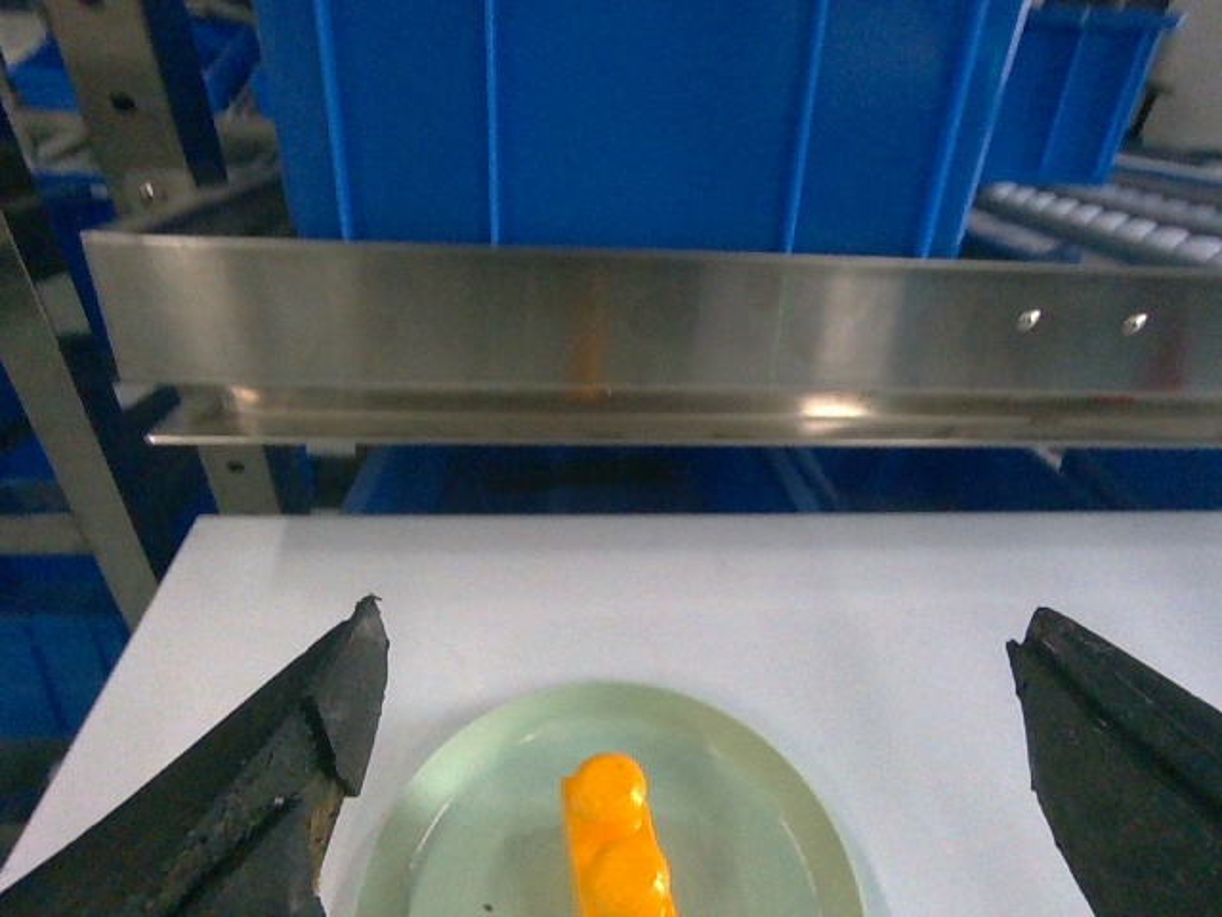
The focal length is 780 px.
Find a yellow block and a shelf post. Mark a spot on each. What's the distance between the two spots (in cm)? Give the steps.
Yellow block: pixel (615, 839), depth ≈ 25.6 cm
Shelf post: pixel (86, 438), depth ≈ 48.9 cm
Difference across the image ≈ 36.9 cm
Depth difference = 48.9 − 25.6 = 23.3 cm
Total distance = √(difference across the image² + depth difference²) = √(36.9² + 23.3²) = 43.6 cm
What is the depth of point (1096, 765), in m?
0.09
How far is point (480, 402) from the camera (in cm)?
39.7
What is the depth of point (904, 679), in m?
0.39
